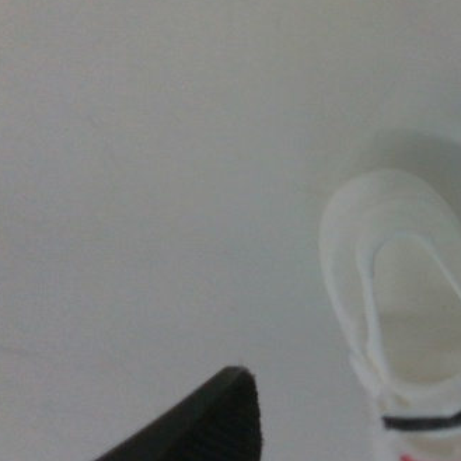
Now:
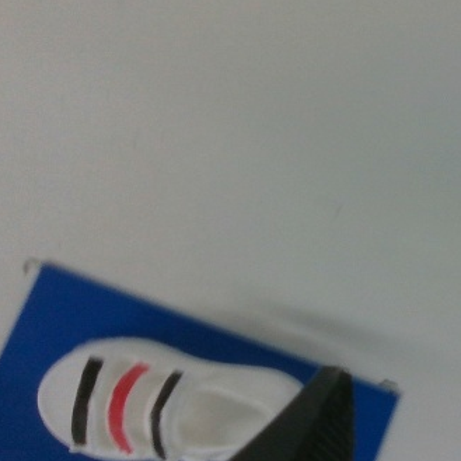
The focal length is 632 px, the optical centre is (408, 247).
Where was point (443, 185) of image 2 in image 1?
out of view
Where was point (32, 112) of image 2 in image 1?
out of view
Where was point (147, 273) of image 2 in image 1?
out of view
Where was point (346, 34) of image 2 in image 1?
out of view
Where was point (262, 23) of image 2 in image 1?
out of view
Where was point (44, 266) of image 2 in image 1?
out of view
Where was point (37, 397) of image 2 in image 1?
out of view
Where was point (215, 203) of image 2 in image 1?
out of view
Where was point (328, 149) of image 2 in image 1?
out of view
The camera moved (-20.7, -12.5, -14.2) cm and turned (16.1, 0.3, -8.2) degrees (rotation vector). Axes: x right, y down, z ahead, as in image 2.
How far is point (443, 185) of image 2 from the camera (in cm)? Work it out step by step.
Match in image 1: out of view, so can't triangulate
Depth ≈ 36.4 cm
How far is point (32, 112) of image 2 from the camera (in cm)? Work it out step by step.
Match in image 1: out of view, so can't triangulate
Depth ≈ 34.6 cm
